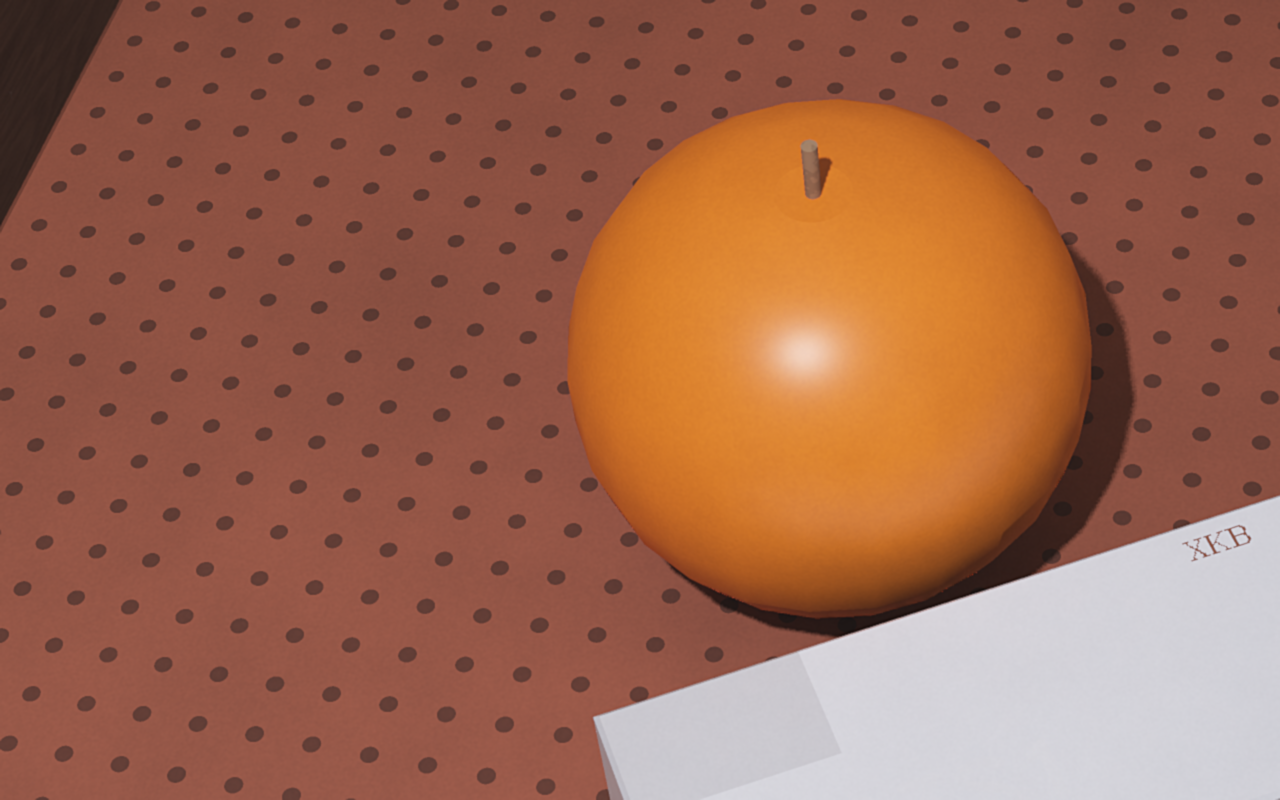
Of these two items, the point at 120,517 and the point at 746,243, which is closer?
the point at 746,243

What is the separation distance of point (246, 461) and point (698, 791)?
0.132m

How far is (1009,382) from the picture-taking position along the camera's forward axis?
46.5 centimetres

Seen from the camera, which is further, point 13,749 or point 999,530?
point 13,749

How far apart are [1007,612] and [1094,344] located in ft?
0.305

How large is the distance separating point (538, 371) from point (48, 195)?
0.353 feet

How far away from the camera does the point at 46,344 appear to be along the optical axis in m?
0.568

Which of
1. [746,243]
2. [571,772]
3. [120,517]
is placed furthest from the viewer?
[120,517]

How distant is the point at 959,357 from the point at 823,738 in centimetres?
5.9

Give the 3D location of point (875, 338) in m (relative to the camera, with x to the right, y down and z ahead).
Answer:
(0.034, -0.009, 0.457)

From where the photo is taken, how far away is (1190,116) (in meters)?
0.575

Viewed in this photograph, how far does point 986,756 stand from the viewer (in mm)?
448

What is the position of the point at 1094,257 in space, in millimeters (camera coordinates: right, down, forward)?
(80, -25, 555)

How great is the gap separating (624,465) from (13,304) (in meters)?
0.152

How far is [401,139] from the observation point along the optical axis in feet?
1.942

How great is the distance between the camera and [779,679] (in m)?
0.460

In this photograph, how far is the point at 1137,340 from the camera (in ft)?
1.779

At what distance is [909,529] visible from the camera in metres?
0.467

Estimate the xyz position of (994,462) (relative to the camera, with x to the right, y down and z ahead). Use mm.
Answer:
(53, 9, 467)

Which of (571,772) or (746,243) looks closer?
(746,243)

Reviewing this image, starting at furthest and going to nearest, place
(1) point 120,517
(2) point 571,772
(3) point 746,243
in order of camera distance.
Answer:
(1) point 120,517 → (2) point 571,772 → (3) point 746,243

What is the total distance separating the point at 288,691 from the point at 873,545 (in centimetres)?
10.7

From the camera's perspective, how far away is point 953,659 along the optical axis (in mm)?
459
